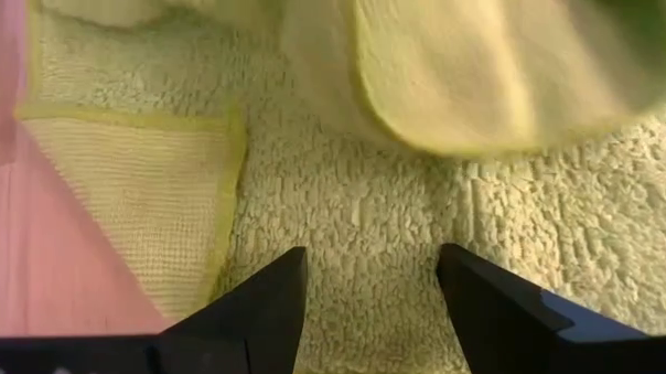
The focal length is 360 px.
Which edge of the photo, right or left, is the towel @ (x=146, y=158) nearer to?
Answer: left
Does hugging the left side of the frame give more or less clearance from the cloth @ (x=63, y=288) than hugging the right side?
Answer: less
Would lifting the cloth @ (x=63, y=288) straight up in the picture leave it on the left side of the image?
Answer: yes
